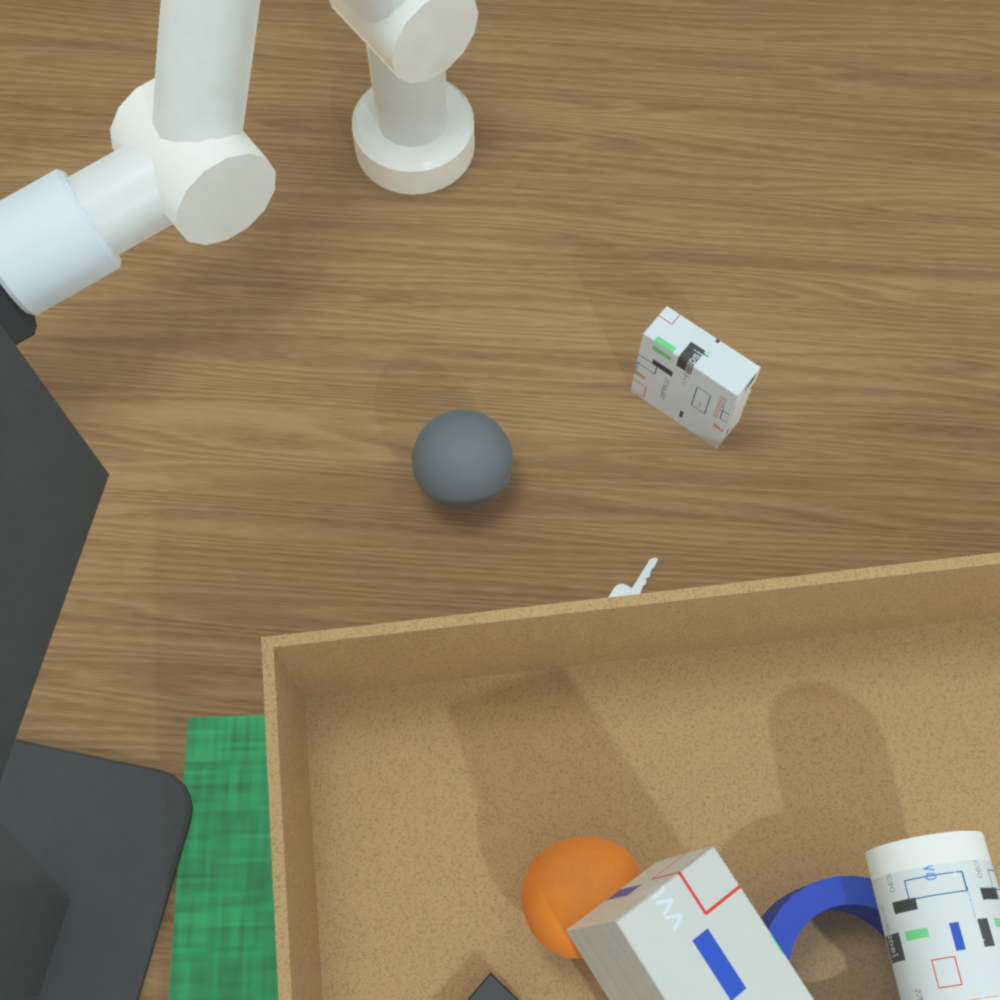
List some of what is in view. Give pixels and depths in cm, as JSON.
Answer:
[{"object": "ball", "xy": [462, 460], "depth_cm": 77.5}]

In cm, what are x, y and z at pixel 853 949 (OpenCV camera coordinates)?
(20.7, 26.4, 72.1)

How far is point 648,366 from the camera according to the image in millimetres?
821

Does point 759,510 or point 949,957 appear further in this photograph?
point 759,510

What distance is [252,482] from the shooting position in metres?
0.838

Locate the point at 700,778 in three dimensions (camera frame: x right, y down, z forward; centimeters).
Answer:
(12.4, 17.2, 75.9)

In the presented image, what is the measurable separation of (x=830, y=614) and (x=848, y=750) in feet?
0.296

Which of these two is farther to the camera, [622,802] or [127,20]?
[127,20]

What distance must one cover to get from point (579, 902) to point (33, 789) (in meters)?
0.340

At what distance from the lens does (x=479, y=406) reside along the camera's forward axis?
86.1 cm

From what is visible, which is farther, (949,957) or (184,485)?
(184,485)

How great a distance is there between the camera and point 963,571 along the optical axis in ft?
2.281

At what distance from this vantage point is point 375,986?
0.713 metres

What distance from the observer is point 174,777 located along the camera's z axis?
2.469ft

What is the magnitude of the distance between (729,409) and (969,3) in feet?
1.531

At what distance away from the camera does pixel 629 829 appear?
0.747 metres

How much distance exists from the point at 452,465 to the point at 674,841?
0.268 meters

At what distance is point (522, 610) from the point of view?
678 mm
